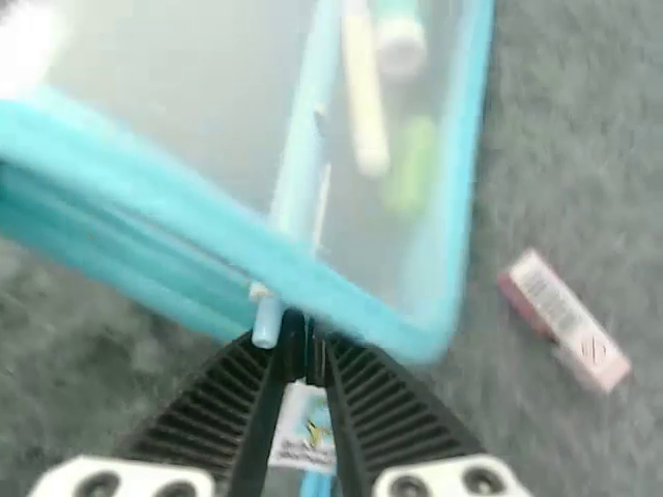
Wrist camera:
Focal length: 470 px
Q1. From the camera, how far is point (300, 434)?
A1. Around 174 millimeters.

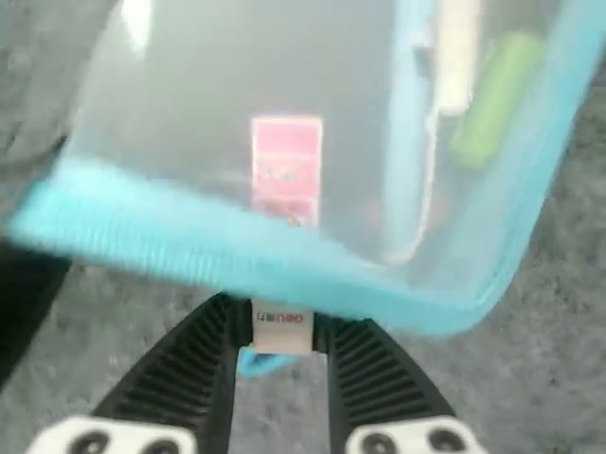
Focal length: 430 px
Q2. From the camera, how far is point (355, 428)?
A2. Around 83 millimeters.

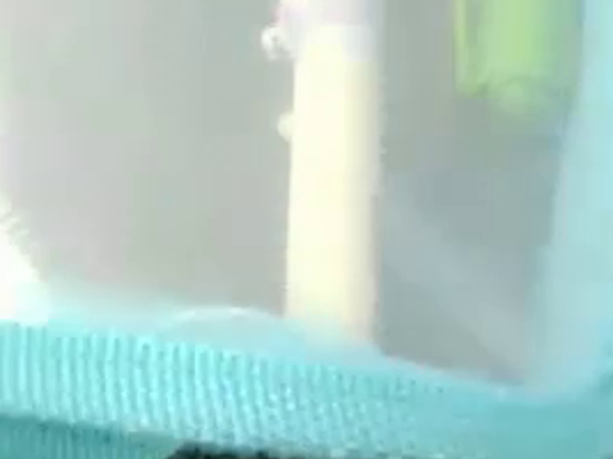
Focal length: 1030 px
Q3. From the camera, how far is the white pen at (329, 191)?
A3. Around 144 millimeters.

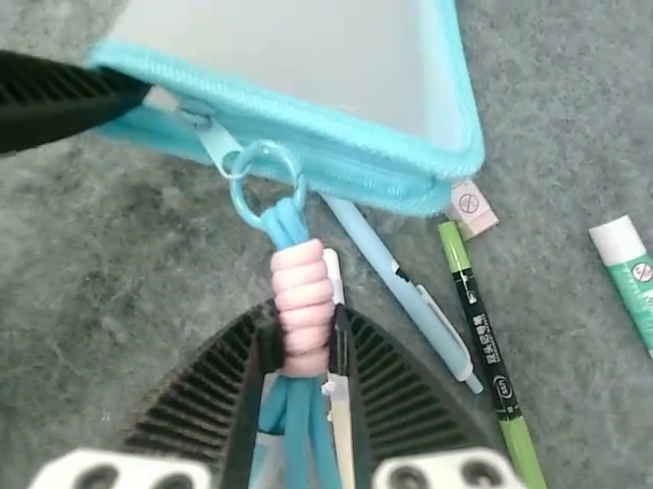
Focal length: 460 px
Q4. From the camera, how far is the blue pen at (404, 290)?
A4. Around 225 millimeters.

